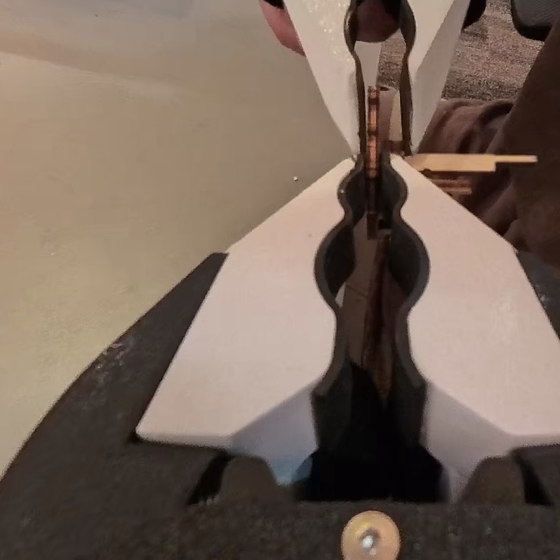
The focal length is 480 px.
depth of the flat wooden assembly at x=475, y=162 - 141 millimeters
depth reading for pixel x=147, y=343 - 85 millimeters
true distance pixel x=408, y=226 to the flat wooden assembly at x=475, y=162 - 60 millimeters
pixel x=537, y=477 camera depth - 59 millimeters
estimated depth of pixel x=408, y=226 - 100 millimeters
